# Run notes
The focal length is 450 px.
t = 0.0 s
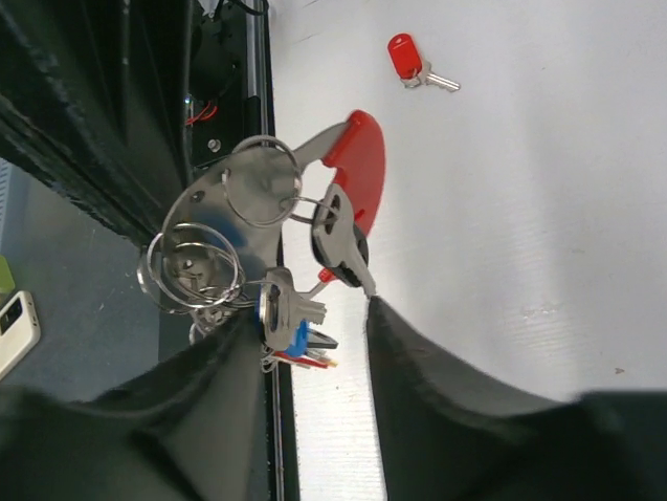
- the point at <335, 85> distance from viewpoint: 17 inches
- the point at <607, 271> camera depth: 12 inches
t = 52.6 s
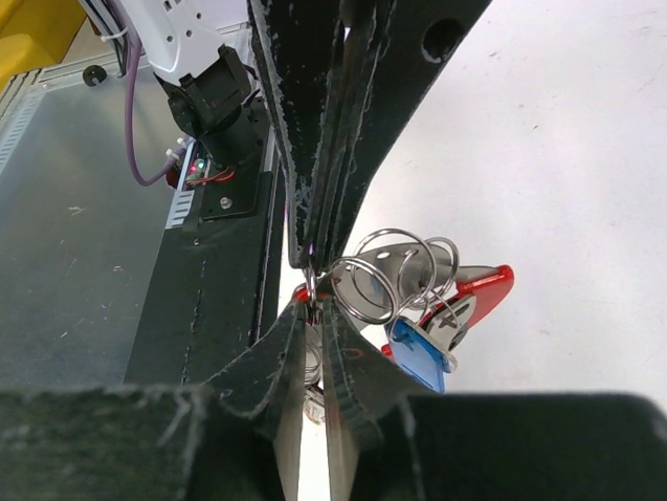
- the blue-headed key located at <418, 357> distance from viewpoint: 6 inches
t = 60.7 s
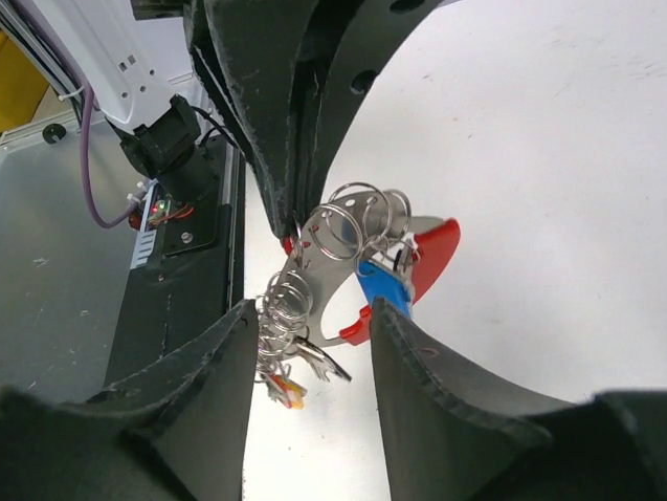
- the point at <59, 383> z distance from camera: 18 inches
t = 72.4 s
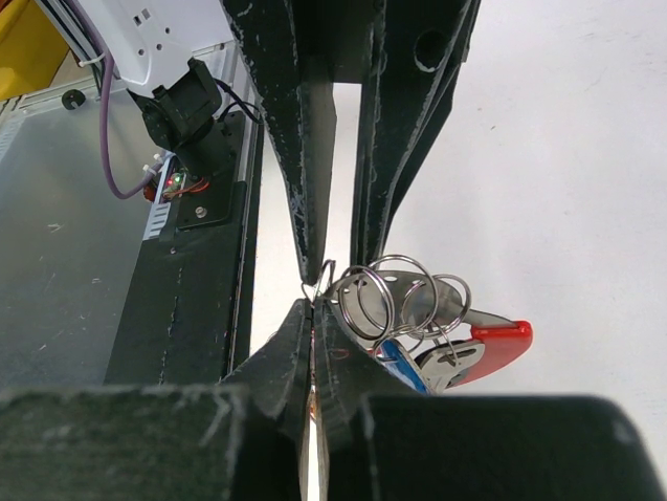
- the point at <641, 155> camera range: 17 inches
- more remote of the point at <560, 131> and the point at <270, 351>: the point at <560, 131>
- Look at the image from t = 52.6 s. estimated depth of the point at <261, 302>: 18 inches
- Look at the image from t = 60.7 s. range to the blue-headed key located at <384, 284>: 7 inches
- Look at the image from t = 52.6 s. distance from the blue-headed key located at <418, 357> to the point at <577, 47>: 21 inches
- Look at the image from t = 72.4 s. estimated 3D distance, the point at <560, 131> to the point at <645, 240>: 6 inches
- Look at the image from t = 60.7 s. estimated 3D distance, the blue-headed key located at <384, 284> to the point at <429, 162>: 14 inches
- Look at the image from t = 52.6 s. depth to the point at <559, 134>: 18 inches
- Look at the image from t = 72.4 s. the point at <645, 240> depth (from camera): 15 inches
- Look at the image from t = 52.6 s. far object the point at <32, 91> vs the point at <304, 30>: the point at <32, 91>
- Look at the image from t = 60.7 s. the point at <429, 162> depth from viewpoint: 20 inches
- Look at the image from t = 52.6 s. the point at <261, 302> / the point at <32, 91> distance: 27 inches
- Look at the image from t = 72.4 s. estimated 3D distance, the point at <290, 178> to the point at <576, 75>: 20 inches
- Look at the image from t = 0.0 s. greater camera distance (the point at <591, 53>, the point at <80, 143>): the point at <591, 53>
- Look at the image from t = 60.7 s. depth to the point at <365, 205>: 7 inches
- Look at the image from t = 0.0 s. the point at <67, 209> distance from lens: 23 inches
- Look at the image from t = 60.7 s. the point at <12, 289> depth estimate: 23 inches
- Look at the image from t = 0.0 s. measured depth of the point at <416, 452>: 3 inches
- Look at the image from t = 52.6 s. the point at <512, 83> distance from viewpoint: 21 inches
